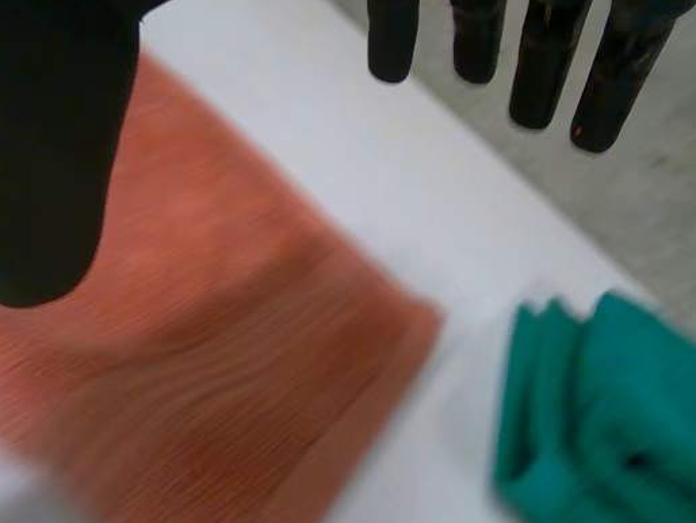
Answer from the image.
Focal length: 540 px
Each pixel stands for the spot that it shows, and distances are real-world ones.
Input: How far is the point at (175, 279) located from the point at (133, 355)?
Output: about 4.3 cm
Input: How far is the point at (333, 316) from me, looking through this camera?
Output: about 27.7 cm
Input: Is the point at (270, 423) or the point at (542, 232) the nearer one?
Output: the point at (270, 423)
